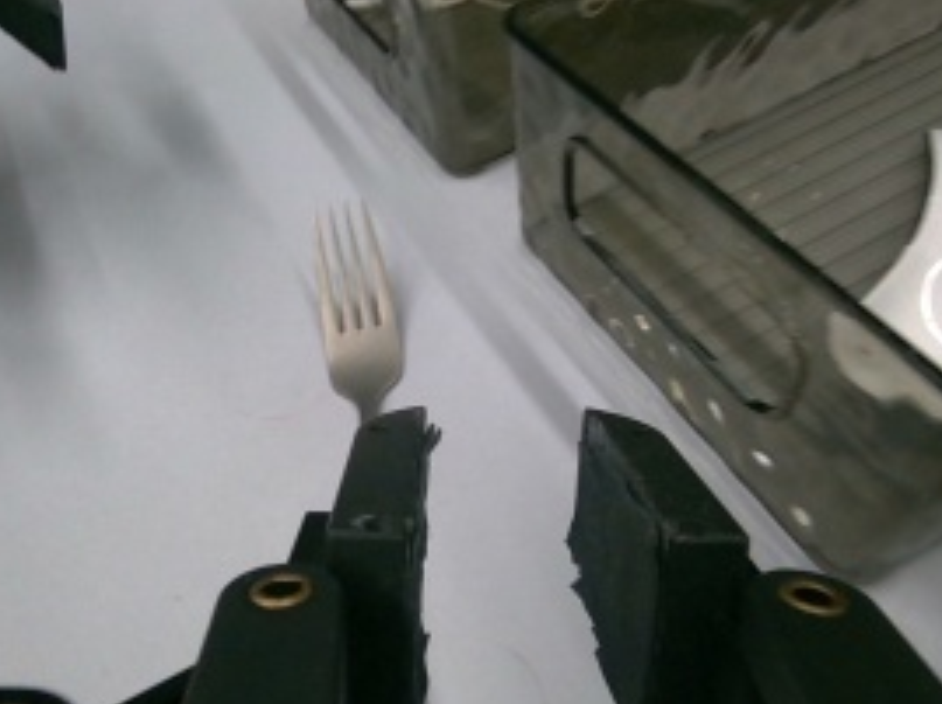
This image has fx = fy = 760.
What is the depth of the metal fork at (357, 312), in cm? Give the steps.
Physical size ≈ 2.4 cm
Opposite edges: (322, 320), (394, 305)
Size in pixels = √((394 - 322)² + (320 - 305)²) = 74 px
Distance from the camera = focal length · physical size / size in pixels = 760 · 2.4 / 74 = 24.6 cm
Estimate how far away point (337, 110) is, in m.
0.314
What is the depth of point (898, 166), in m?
0.250
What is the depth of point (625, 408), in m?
0.214
